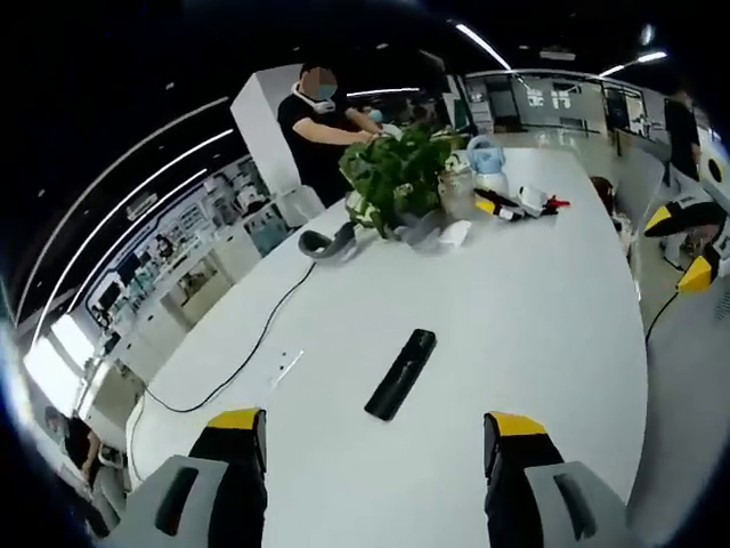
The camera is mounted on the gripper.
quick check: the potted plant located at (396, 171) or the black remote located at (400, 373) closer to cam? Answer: the black remote
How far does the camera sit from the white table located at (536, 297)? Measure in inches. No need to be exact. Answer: 13 inches
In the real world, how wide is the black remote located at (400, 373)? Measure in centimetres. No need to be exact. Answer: 4 centimetres
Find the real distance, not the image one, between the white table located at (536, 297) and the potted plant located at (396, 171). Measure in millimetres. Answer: 409 millimetres
